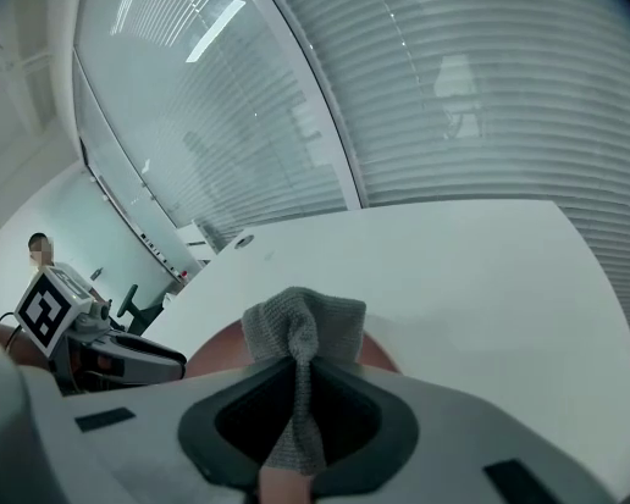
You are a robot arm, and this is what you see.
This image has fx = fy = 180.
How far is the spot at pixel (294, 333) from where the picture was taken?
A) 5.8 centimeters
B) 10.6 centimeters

B

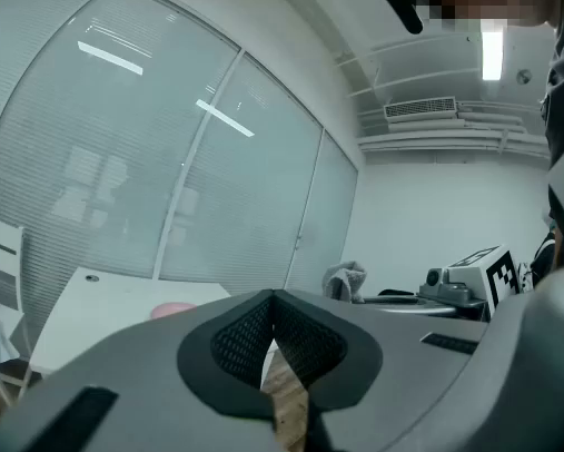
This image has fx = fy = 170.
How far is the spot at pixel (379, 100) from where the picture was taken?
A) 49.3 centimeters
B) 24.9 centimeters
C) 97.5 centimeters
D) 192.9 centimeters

D

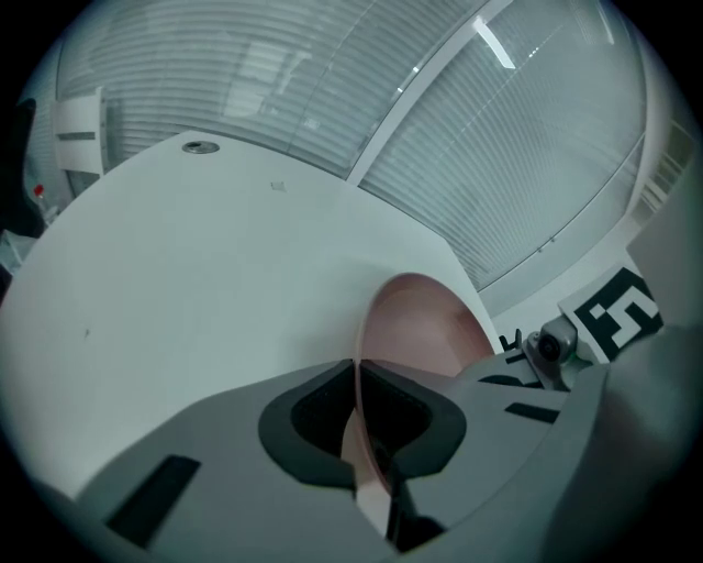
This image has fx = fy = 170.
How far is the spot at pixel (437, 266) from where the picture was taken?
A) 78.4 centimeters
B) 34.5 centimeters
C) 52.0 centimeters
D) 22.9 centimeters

B

